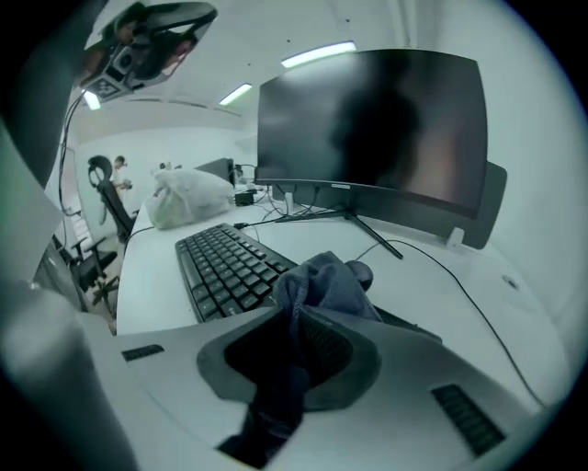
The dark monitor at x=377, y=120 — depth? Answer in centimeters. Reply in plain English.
In this image, the depth of the dark monitor at x=377, y=120 is roughly 21.1 centimeters.
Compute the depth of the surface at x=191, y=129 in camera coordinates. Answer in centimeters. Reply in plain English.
The range from the camera to the surface at x=191, y=129 is 278.5 centimeters.
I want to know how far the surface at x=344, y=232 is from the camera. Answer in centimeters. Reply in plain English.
Measured from the camera, the surface at x=344, y=232 is 33.6 centimeters away.
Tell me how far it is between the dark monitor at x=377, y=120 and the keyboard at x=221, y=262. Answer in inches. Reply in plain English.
Straight-line distance, the dark monitor at x=377, y=120 to the keyboard at x=221, y=262: 15.6 inches.
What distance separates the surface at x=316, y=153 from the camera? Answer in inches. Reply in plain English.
The estimated depth of the surface at x=316, y=153 from the camera is 12.6 inches.
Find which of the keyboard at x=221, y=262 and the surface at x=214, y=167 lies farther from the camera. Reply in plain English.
As for the keyboard at x=221, y=262 and the surface at x=214, y=167, the farther away is the surface at x=214, y=167.
